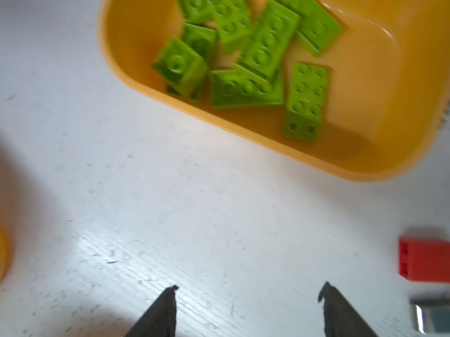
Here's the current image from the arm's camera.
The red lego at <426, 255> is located seven inches from the end effector's fingertips.
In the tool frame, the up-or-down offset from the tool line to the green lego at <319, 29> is four inches up.
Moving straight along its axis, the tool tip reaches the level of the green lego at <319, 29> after seven inches.
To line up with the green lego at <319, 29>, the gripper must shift right.
